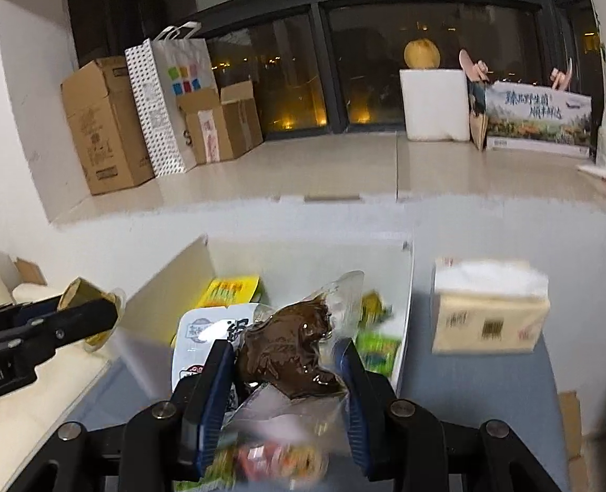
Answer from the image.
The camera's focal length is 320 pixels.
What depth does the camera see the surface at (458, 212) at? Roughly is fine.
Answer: 42 cm
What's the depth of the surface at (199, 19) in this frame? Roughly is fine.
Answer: 83 cm
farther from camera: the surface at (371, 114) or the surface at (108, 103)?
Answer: the surface at (371, 114)
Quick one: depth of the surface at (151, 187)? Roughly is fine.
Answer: 74 cm
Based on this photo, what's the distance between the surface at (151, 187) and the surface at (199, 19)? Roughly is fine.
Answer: 61 cm
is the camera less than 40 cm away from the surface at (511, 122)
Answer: nope
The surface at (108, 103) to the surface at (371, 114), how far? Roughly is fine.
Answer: 73 cm
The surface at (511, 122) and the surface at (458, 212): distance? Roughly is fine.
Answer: 36 cm
